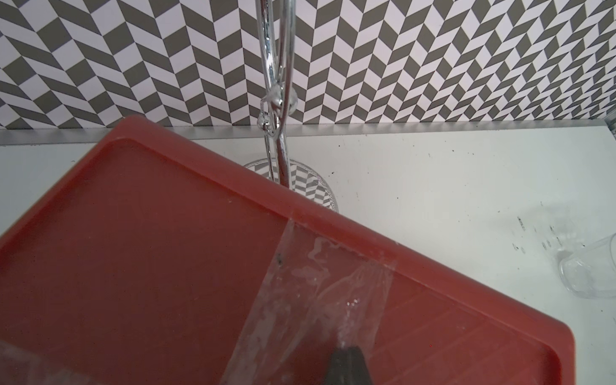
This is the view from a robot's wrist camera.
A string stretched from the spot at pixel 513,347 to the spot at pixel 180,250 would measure 12.7 centimeters.
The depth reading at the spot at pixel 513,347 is 10.6 centimeters.
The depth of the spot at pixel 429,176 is 43.6 centimeters.
